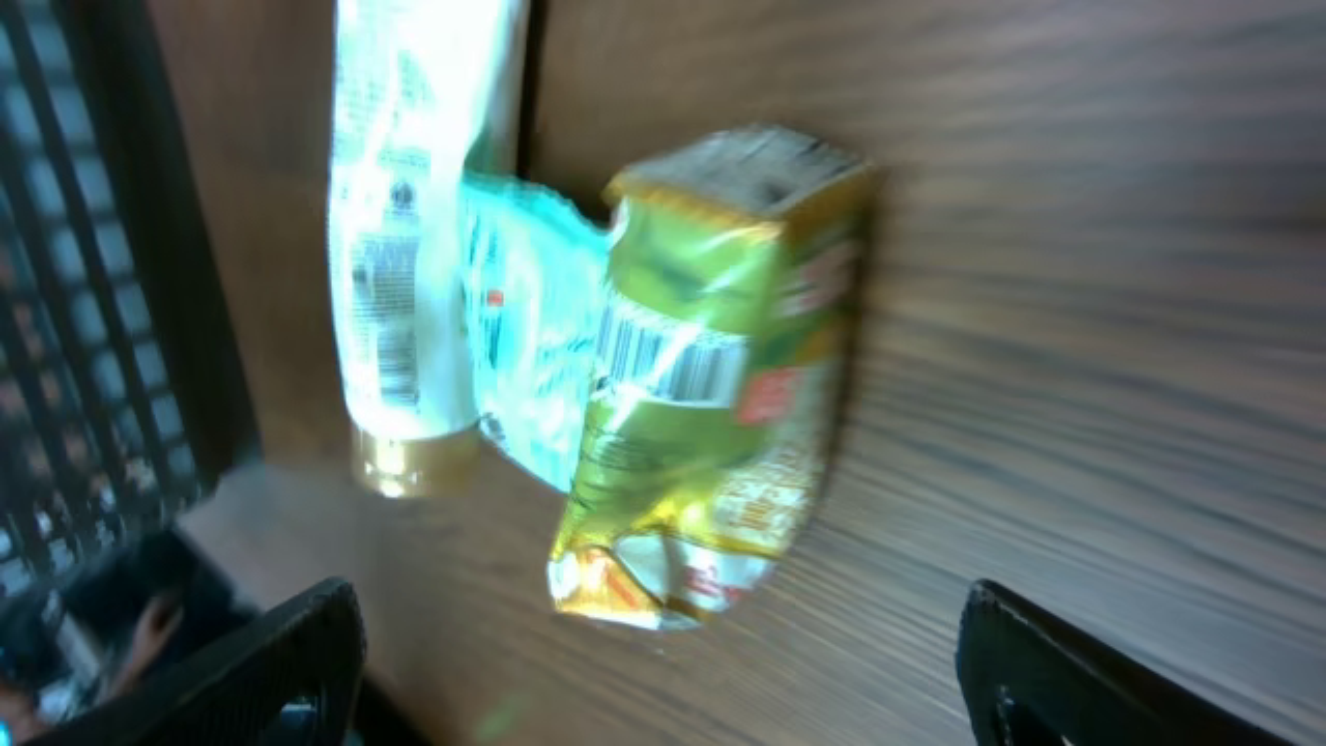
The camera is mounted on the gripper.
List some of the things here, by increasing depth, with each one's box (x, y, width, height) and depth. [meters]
1. green snack packet: [549, 126, 325, 502], 0.131 m
2. white plastic tube: [327, 0, 197, 443], 0.192 m
3. light blue packet: [458, 174, 151, 317], 0.197 m
4. black plastic basket: [0, 0, 257, 595], 0.404 m

